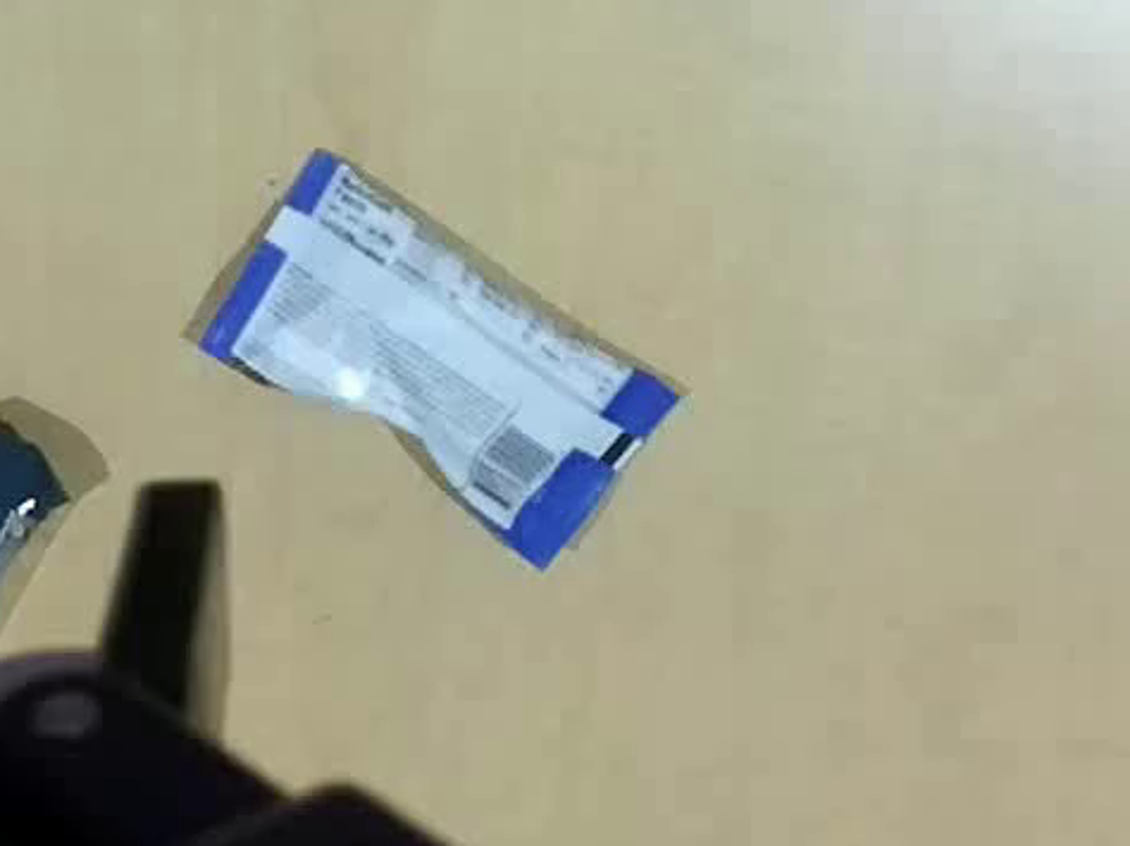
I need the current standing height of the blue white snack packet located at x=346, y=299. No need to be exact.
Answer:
1 inch.
